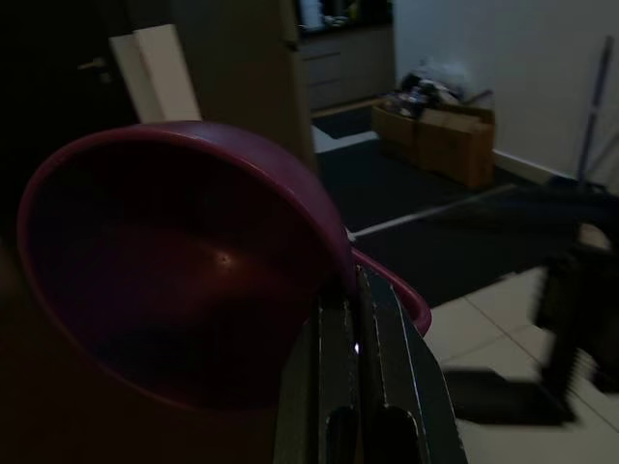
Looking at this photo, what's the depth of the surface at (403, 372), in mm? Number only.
69
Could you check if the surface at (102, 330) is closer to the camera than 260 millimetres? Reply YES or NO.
YES
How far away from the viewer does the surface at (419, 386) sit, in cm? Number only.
6.7
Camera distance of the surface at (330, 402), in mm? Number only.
65
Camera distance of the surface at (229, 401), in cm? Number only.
12.5
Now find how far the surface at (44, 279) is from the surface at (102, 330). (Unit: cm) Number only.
2.4
